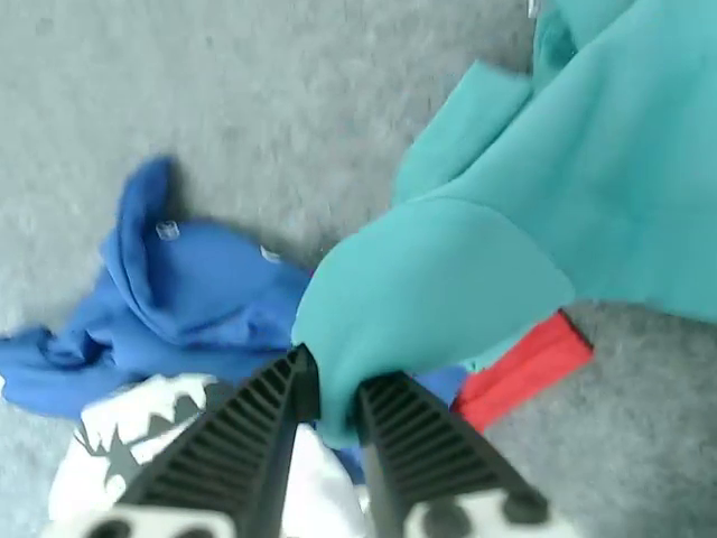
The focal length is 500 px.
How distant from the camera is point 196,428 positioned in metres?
0.096

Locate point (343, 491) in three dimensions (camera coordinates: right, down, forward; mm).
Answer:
(-6, 108, 249)

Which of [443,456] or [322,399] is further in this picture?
[322,399]

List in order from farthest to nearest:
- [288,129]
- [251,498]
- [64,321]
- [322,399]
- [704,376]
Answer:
[64,321] > [288,129] > [704,376] > [322,399] > [251,498]

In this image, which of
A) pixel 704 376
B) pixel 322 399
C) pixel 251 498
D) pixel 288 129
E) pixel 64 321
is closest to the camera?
pixel 251 498

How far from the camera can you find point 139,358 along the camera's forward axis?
26.6cm

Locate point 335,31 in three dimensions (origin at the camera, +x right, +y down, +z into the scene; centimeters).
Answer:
(-1.2, -14.0, 29.8)

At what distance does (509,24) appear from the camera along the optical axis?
0.271m

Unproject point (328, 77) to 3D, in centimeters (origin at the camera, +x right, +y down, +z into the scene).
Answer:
(-1.6, -11.3, 29.8)

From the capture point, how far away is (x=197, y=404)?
0.710 feet

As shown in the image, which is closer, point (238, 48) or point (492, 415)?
point (492, 415)

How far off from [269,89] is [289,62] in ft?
0.065

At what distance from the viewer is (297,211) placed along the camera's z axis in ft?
0.995

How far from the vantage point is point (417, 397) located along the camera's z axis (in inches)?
4.26

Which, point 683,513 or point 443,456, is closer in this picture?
point 443,456

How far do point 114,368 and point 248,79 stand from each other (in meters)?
0.188

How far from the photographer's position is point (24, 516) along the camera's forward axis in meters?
0.364

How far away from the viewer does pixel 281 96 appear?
0.306 m

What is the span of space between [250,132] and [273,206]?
0.159 ft

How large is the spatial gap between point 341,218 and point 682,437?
209 millimetres

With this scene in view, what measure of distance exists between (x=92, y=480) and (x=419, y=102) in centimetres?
24.9

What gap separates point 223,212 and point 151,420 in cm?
14.4

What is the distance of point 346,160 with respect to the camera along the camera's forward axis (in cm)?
29.5
